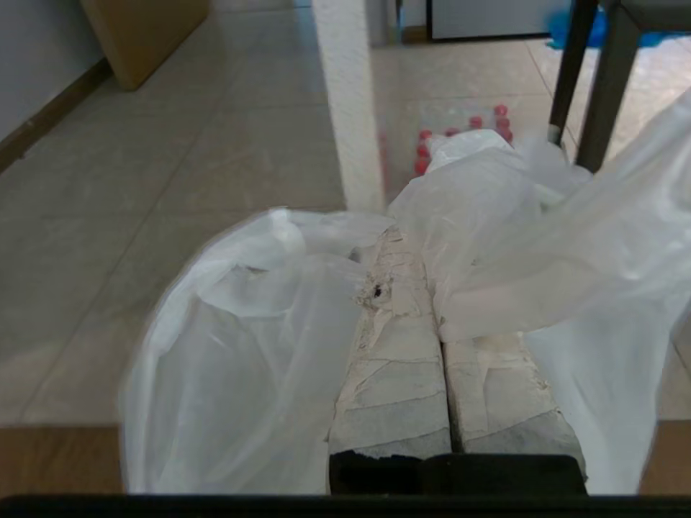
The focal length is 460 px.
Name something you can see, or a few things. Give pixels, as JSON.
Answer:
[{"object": "trash bag", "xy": [248, 345]}]

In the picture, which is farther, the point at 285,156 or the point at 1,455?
the point at 285,156

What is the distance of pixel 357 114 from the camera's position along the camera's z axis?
429mm

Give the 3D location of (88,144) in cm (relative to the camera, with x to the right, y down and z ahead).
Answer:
(-87.5, -38.9, 166.5)

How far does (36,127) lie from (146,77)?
0.50m

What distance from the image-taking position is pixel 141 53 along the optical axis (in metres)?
2.00

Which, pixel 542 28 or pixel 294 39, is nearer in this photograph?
pixel 542 28

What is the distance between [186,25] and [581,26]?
2.08 metres

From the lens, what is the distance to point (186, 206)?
132.1cm

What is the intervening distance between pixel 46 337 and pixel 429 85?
1.42 metres

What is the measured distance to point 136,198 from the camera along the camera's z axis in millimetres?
1380

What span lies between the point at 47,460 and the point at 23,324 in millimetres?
371

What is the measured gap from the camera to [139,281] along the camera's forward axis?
1125 millimetres

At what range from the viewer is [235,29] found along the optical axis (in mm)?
2420

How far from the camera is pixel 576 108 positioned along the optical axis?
1477 mm

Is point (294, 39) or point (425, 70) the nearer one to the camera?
point (425, 70)

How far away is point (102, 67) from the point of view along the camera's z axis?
207.6 cm

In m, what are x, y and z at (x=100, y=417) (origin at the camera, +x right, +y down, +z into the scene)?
(-0.439, 0.286, 0.872)
